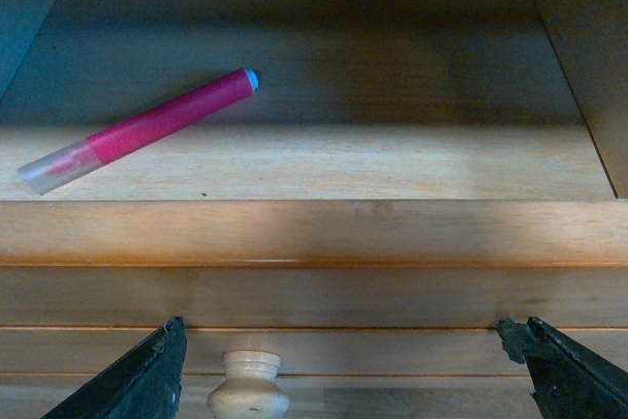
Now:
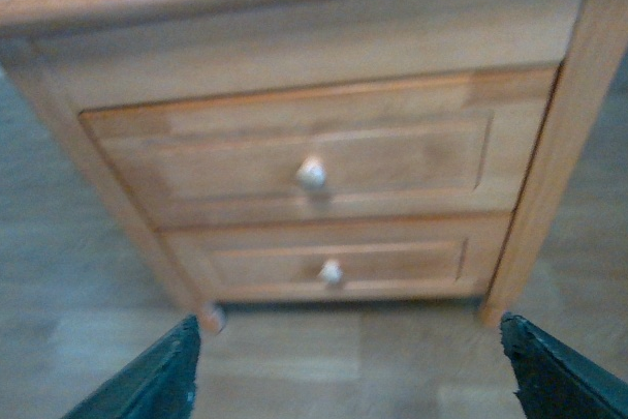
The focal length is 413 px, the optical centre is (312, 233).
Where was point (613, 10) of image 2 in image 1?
out of view
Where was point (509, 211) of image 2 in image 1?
hidden
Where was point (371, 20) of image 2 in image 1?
out of view
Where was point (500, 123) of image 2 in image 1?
out of view
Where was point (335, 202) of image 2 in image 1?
hidden
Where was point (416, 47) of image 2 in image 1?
out of view
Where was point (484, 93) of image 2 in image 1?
out of view
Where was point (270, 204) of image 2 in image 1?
hidden
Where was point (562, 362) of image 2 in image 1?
on the gripper
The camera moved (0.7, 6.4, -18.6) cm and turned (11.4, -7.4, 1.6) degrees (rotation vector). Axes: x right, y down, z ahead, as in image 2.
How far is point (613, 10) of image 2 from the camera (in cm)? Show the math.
In image 1: out of view, so can't triangulate
Depth by eye: about 25.0 cm
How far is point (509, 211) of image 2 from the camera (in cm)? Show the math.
In image 1: hidden, so can't triangulate
Depth by eye: about 39.2 cm
